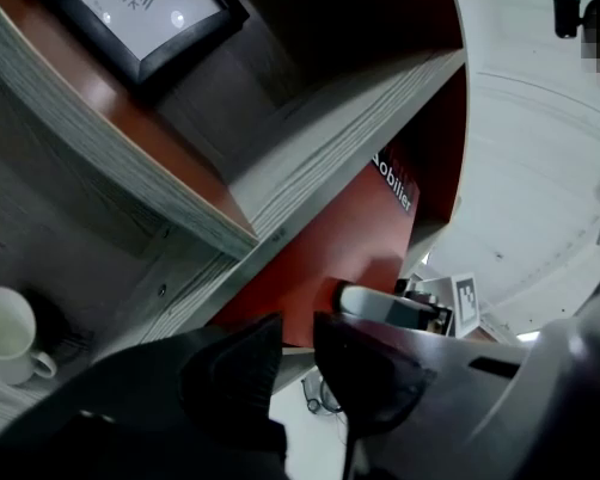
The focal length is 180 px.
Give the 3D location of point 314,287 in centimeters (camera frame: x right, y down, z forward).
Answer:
(1.1, 3.4, 12.7)

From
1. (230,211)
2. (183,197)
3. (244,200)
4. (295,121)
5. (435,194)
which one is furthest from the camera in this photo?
(435,194)

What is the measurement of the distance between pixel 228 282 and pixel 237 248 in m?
0.017

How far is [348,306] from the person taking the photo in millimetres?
141

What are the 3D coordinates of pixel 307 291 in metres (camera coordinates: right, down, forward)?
(0.005, 0.036, 0.124)

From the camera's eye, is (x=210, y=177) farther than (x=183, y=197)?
Yes

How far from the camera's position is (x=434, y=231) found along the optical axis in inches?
10.42

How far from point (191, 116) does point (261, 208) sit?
0.128m

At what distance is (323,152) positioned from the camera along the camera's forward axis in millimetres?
77

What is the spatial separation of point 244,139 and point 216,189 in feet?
0.345

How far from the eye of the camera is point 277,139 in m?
0.112

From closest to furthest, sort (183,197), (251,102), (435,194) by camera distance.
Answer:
1. (183,197)
2. (251,102)
3. (435,194)

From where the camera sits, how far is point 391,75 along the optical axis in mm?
86

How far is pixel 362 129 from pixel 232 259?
0.082 meters

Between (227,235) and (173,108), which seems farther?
(173,108)

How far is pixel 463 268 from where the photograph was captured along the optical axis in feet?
9.528

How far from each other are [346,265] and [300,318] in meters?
0.054

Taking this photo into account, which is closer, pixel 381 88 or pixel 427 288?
pixel 381 88

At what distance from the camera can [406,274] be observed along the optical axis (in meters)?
0.264

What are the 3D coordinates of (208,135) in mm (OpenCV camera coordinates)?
(-84, -95, 139)

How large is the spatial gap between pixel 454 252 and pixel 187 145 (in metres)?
4.125

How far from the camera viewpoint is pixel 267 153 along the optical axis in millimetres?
109

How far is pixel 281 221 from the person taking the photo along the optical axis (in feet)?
0.226
